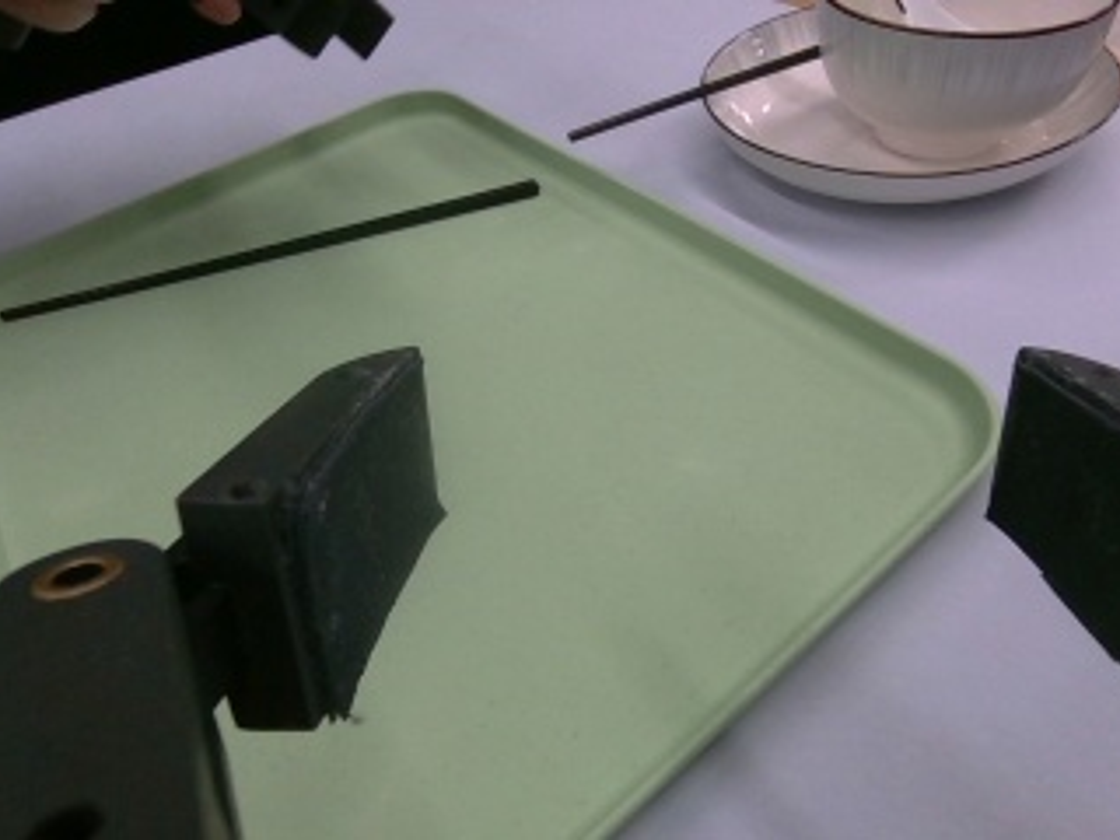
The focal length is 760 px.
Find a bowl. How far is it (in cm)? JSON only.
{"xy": [946, 68], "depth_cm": 27.7}
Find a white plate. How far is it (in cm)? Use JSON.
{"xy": [792, 131], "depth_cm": 36.4}
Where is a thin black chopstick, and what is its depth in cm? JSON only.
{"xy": [519, 190], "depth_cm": 35.3}
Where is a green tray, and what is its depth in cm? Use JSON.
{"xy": [708, 446], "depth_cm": 23.9}
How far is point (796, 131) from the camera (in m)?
0.363
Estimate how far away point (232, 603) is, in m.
0.071
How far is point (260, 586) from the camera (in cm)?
7.1
